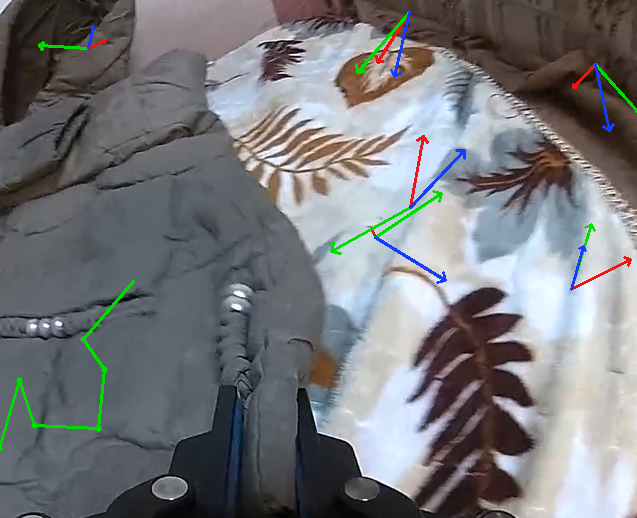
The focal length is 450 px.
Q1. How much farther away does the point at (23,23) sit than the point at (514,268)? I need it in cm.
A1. 22.6

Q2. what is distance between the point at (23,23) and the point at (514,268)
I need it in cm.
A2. 62.0

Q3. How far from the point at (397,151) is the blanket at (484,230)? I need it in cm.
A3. 11.5

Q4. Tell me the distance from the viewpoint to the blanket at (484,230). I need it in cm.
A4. 24.1

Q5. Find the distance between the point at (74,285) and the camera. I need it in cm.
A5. 22.8

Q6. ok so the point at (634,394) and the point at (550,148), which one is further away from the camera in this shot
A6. point at (550,148)

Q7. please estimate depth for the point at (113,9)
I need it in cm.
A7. 45.1

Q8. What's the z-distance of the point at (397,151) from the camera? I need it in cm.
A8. 33.0

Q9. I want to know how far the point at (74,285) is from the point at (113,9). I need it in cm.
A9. 40.9

